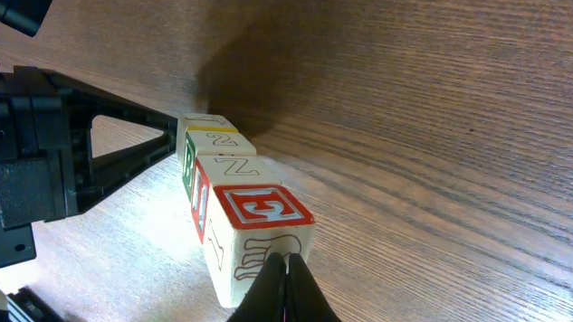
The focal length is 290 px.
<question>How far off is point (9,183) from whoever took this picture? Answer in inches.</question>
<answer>4.2 in</answer>
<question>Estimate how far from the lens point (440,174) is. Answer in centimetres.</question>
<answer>14.3 cm</answer>
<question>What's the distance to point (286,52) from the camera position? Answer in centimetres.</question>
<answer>16.7 cm</answer>
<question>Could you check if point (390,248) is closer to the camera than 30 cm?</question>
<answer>Yes</answer>
